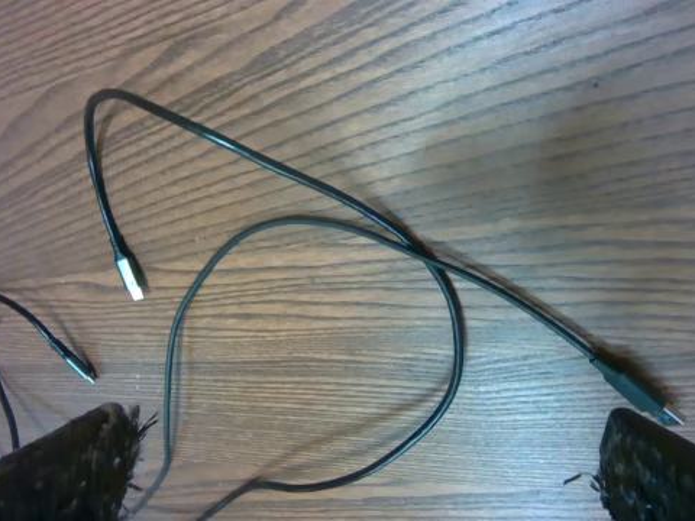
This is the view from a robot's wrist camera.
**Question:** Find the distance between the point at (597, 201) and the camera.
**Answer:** Roughly 200 millimetres

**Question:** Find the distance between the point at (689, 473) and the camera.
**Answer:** Roughly 68 millimetres

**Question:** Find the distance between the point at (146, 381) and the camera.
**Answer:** Roughly 359 millimetres

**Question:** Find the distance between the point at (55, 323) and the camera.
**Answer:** Roughly 376 millimetres

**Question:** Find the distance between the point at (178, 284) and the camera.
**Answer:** Roughly 312 millimetres

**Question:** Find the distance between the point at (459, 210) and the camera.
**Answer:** Roughly 224 millimetres

